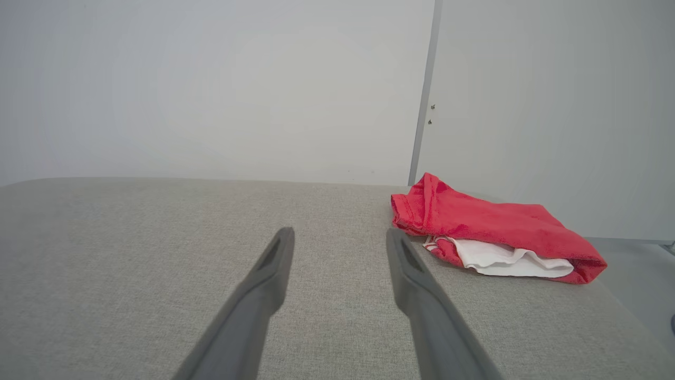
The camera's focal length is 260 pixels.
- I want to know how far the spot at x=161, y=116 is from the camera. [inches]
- 26 inches
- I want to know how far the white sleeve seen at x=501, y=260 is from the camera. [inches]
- 11 inches
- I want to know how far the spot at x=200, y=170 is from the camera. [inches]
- 28 inches
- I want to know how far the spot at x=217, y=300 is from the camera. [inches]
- 10 inches
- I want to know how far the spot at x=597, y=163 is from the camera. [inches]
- 30 inches
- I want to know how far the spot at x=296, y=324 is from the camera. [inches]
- 9 inches
